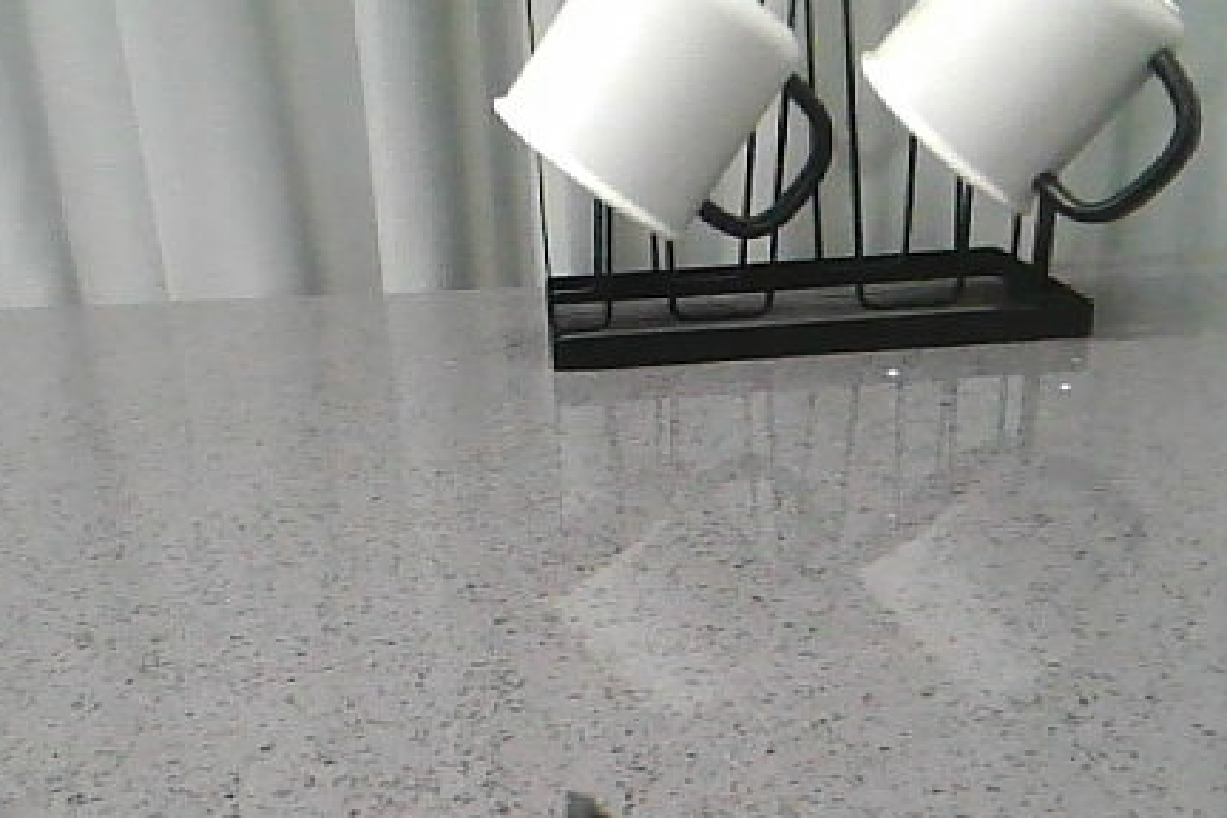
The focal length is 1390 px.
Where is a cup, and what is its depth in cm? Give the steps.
Location: (1006, 78)
Opposite edges: (890, 106), (1200, 106)
Apparent span = 1200 - 890 = 310 px
Physical span ≈ 11.2 cm
Distance = focal length * physical span / apparent span = 1390 * 11.2 / 310 = 50.2 cm
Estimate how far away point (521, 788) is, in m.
0.289
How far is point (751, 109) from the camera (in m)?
0.527
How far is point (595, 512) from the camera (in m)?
0.434
